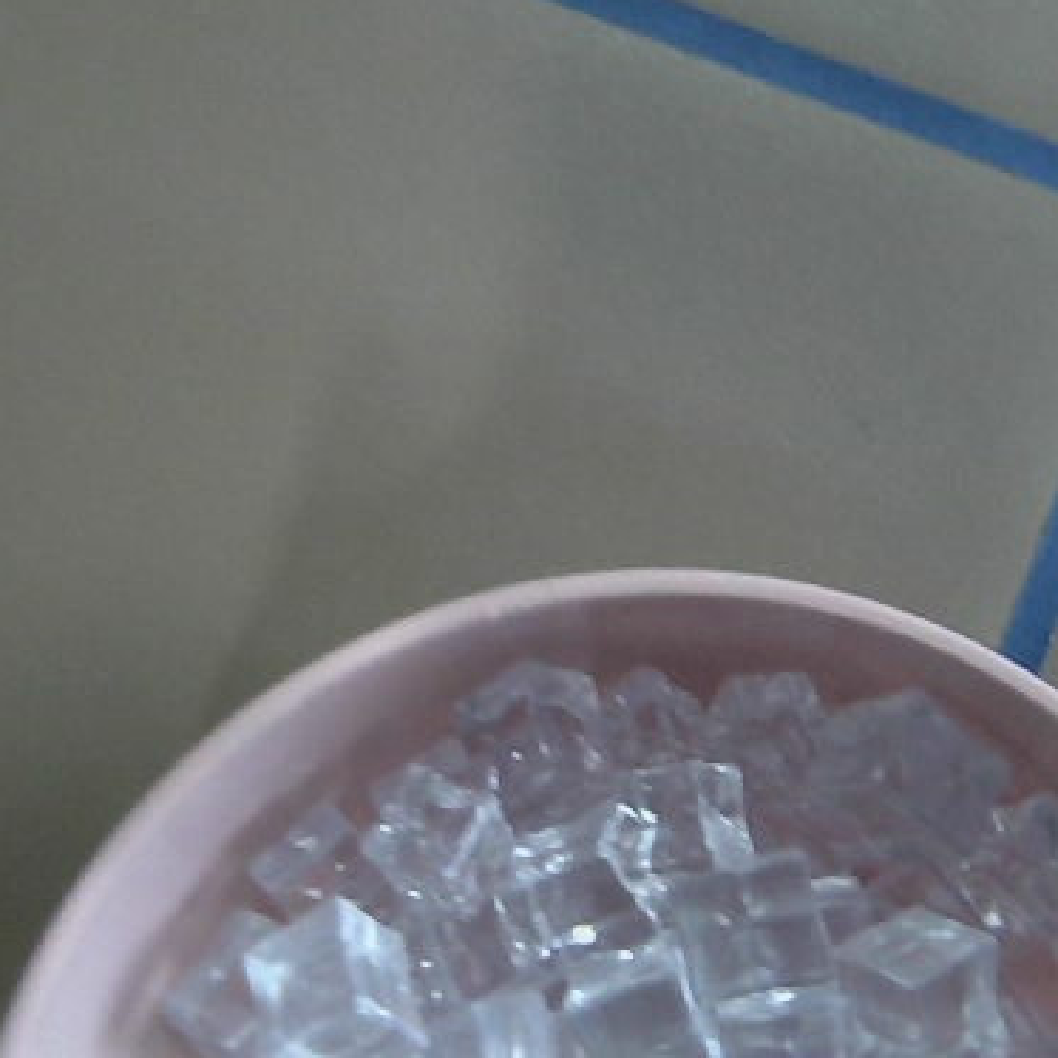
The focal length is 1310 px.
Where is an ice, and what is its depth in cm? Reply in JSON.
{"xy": [330, 977], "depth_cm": 21.8}
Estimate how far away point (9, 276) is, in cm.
28.9
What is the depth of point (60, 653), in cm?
28.8
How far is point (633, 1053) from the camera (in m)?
0.228
